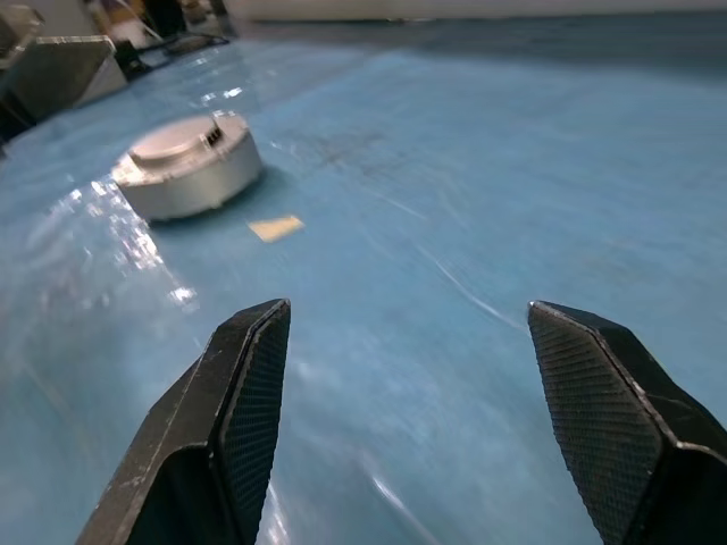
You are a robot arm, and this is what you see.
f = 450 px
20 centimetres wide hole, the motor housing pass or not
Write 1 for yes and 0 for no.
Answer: 1
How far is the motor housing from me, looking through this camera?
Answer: about 28.1 centimetres
